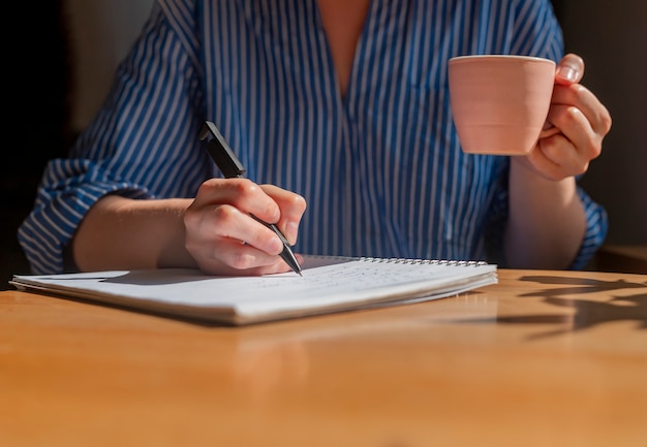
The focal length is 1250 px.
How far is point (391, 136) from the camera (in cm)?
128.8
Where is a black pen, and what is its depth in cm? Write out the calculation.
Location: (239, 170)
Endpoints: (204, 125), (301, 274)
Size in pixels = sqrt((301 - 204)**2 + (274 - 125)**2) = 178 px
Physical size ~ 13.9 cm
Distance = focal length * physical size / size in pixels = 1250 * 13.9 / 178 = 97.6 cm
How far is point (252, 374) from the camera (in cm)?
65.7
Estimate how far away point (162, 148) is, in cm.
128.8
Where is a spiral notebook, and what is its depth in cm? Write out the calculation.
Location: (271, 289)
Endpoints: (14, 285), (494, 281)
Size in pixels = sqrt((494 - 14)**2 + (285 - 281)**2) = 480 px
Physical size ~ 31.7 cm
Distance = focal length * physical size / size in pixels = 1250 * 31.7 / 480 = 82.6 cm
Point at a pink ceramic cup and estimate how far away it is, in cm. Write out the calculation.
Location: (499, 101)
Endpoints: (460, 139), (548, 59)
Size in pixels = sqrt((548 - 460)**2 + (139 - 59)**2) = 119 px
Physical size ~ 9.0 cm
Distance = focal length * physical size / size in pixels = 1250 * 9.0 / 119 = 94.5 cm
